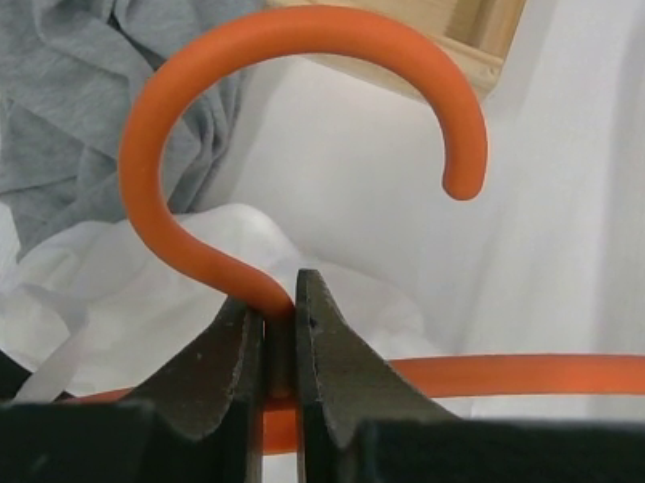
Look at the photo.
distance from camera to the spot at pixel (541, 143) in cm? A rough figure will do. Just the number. 38
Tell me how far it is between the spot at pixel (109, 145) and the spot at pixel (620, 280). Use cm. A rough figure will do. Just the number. 30
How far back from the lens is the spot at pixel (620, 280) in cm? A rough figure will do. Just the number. 37
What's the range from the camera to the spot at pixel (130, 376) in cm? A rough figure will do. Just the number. 29
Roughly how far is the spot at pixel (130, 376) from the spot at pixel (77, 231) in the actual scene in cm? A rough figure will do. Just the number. 8
